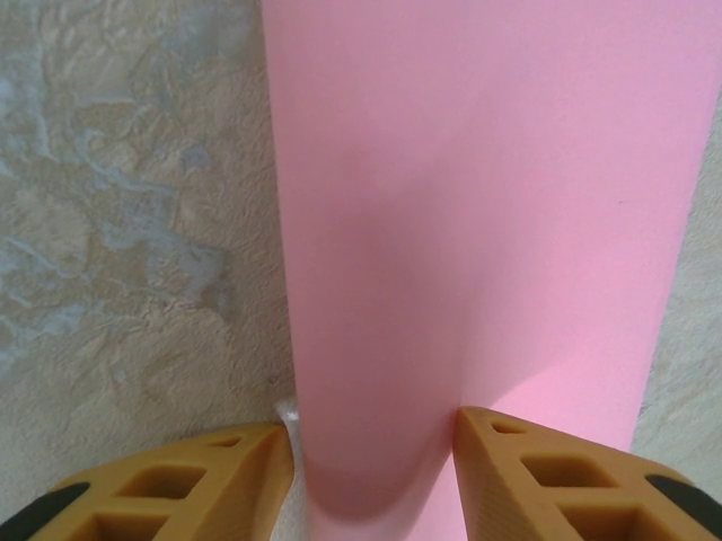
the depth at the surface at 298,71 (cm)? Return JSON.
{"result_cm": 6.3}
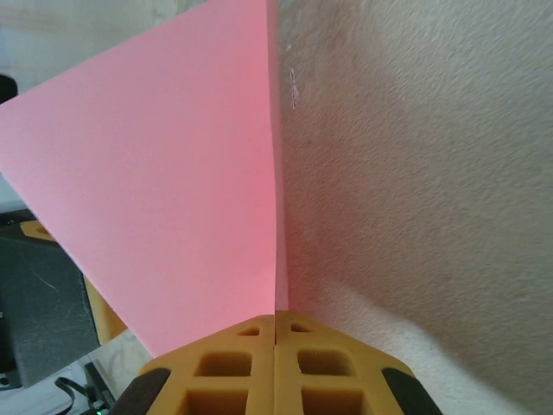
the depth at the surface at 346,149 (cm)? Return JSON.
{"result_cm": 9.7}
